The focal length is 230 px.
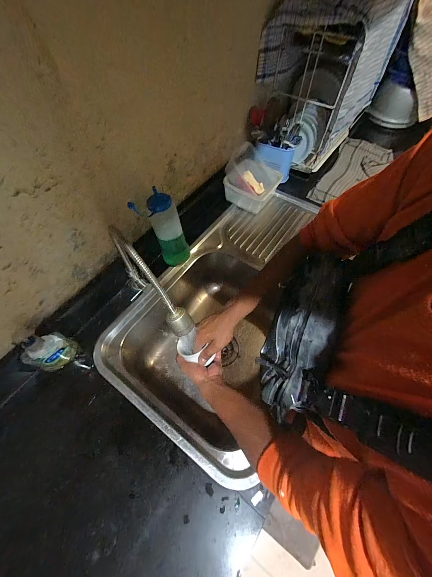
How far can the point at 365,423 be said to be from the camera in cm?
20.0

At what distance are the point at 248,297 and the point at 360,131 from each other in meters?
1.199

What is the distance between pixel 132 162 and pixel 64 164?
15.1cm

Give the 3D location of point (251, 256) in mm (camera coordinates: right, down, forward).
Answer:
(112, -100, 726)

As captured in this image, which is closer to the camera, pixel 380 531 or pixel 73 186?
pixel 380 531

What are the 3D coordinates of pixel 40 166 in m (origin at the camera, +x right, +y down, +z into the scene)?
(-0.288, -0.201, 0.380)

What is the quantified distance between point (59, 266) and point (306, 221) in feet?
2.413

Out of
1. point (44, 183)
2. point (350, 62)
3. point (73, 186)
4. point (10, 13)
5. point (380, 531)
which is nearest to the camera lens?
point (380, 531)

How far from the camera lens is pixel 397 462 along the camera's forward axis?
169 millimetres

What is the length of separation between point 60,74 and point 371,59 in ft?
3.047

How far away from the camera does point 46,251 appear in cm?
46.1

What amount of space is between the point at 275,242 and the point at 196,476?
0.647 m

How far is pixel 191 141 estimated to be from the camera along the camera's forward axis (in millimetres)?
637

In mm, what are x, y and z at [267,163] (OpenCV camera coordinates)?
(193, -465, 859)

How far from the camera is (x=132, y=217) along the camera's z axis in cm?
60.0

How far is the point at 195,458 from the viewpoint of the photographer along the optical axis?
0.467 m

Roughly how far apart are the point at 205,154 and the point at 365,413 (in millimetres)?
742

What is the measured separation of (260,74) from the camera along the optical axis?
2.336ft

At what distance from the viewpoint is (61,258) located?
49.5 centimetres

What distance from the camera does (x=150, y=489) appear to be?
0.448m

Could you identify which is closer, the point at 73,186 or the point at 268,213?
the point at 73,186

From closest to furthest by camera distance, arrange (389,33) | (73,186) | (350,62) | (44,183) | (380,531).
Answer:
(380,531) → (44,183) → (73,186) → (350,62) → (389,33)

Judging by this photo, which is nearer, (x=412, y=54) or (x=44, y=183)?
(x=44, y=183)
